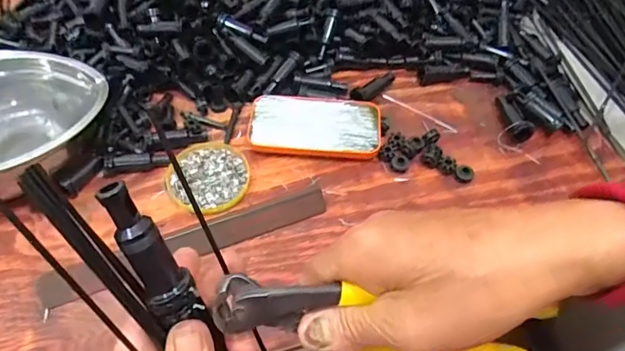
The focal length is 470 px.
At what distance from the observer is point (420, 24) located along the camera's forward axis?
2.095 feet

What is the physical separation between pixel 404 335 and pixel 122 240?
5.12 inches

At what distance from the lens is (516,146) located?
54.4 centimetres

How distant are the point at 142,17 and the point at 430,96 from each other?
1.241 ft

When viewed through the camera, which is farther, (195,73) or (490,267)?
(195,73)

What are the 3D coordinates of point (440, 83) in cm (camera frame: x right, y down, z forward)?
(16.5, -11.8, 60.8)

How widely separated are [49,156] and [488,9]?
1.904 feet

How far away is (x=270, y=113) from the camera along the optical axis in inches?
21.43

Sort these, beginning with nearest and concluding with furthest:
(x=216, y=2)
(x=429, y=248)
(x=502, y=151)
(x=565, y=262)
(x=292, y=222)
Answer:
(x=565, y=262)
(x=429, y=248)
(x=292, y=222)
(x=502, y=151)
(x=216, y=2)

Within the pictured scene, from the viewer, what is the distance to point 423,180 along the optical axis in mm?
511

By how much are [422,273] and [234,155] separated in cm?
35.1

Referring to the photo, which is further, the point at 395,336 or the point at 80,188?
the point at 80,188

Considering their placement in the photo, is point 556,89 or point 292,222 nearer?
point 292,222

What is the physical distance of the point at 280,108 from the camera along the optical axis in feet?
1.788

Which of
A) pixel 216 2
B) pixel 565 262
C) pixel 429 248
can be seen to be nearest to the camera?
pixel 565 262

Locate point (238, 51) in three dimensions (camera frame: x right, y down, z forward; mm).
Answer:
(-92, -153, 586)

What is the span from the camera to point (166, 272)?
8.98 inches

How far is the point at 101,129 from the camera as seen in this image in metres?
0.524

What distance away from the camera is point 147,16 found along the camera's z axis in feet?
1.979

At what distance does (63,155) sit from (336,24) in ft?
1.161

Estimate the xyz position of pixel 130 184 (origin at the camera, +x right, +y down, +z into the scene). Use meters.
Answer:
(-0.189, 0.009, 0.492)

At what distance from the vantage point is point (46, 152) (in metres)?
0.462

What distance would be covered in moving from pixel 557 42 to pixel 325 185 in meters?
0.421
